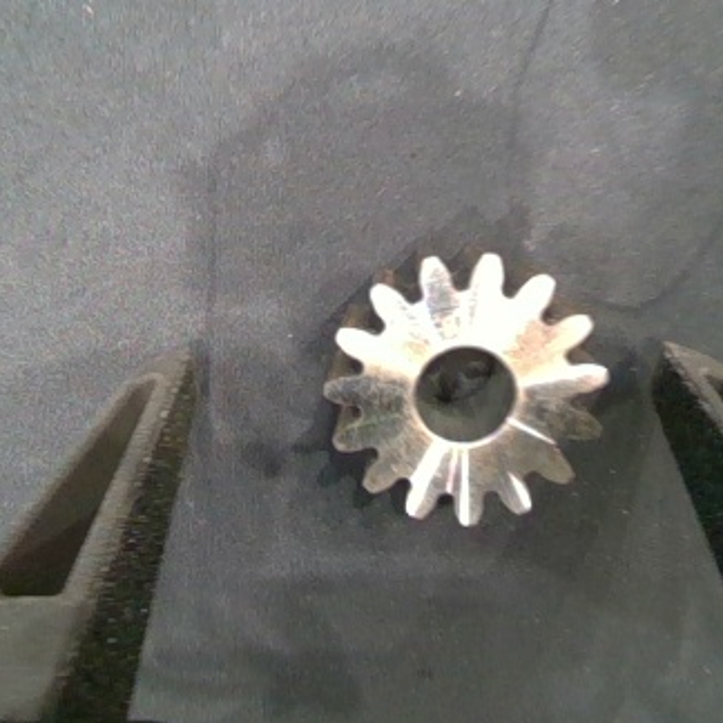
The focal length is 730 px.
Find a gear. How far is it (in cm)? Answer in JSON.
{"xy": [467, 387], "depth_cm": 11.5}
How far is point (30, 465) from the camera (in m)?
0.140
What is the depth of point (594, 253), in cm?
12.3
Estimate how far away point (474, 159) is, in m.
0.119
